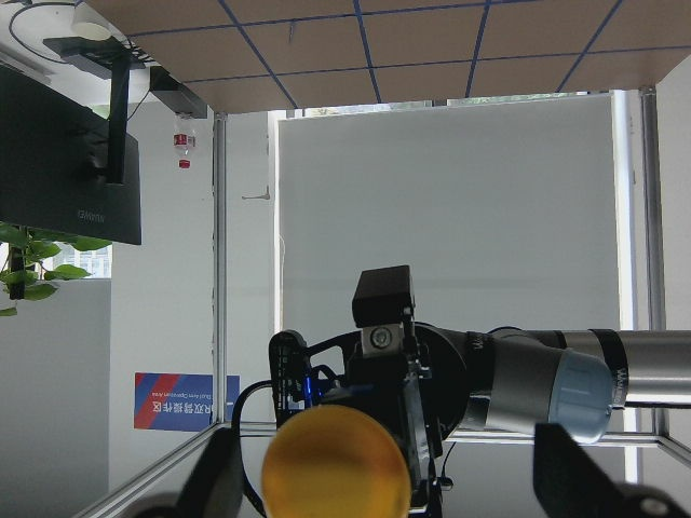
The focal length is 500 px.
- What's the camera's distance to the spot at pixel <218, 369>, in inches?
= 53.0
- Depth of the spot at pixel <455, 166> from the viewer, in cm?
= 251.3
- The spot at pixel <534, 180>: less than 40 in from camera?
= No.
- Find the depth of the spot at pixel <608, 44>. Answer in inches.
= 41.8
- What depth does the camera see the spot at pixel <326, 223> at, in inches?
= 101.5
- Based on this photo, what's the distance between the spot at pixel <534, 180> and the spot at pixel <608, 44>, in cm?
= 145.2
